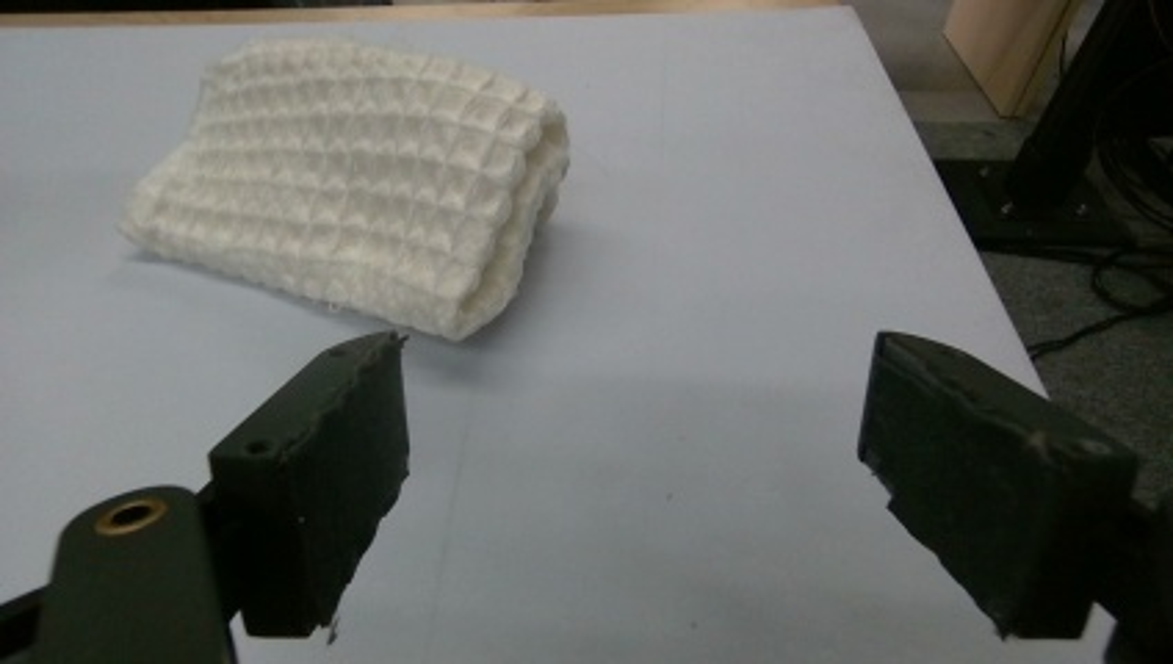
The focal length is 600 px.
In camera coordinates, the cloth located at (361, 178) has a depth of 18.7 cm.
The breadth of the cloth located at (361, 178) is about 8.3 cm.
